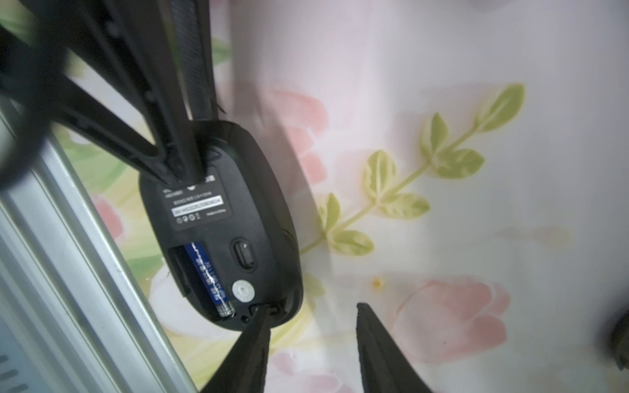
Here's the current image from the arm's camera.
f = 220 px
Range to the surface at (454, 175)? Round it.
11 centimeters

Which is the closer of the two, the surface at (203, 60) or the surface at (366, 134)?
The surface at (203, 60)

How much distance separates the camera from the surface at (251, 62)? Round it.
11 centimeters

